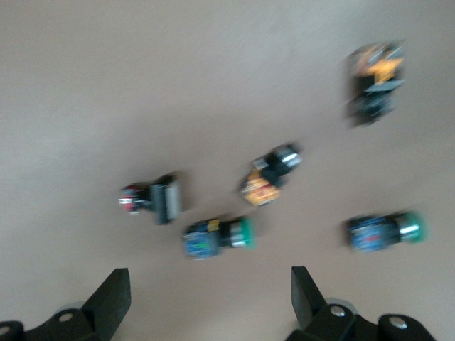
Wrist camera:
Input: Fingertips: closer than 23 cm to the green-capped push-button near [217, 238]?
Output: Yep.
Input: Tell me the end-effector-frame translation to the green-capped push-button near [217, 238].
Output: Left 0.2 cm; down 3.4 cm; forward 14.7 cm.
